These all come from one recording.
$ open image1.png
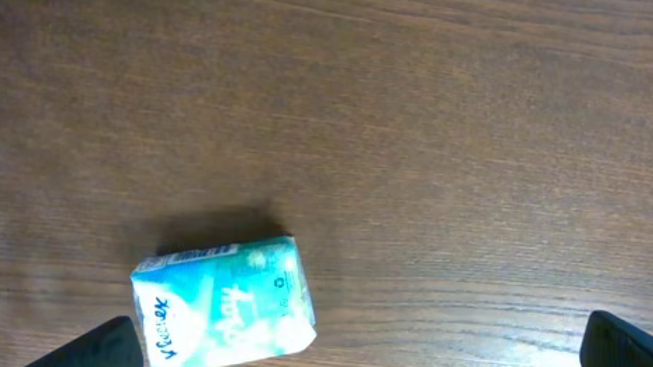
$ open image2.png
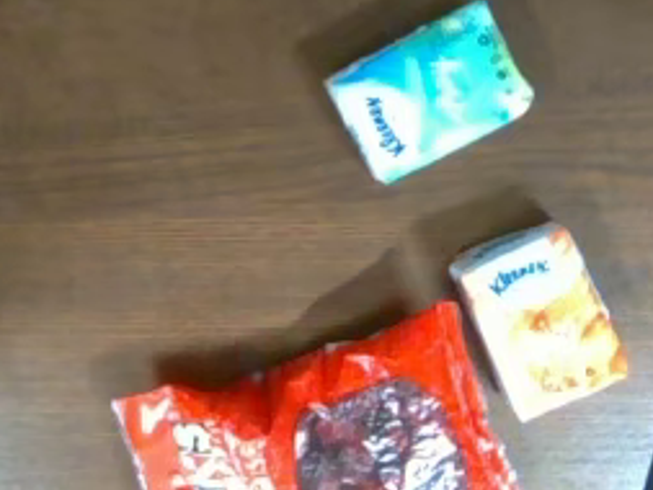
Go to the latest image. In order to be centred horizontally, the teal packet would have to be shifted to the left.
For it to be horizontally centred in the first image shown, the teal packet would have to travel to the right.
